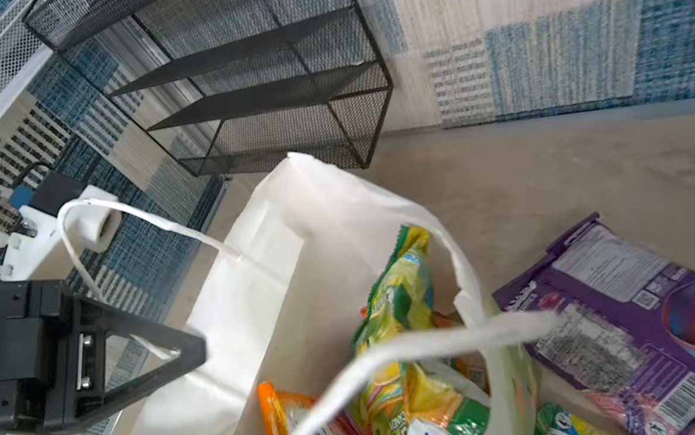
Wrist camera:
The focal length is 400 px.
> The spot at pixel (636, 140) to the purple packet at (653, 325), how far?
19.8 cm
> How far is the spot at pixel (636, 140) from me, looking through this camera?
46.3 cm
> At what distance from the camera does the spot at pixel (493, 275) appear?
43.9 cm
> Depth estimate for the purple packet at (653, 325), please.
34.0 cm
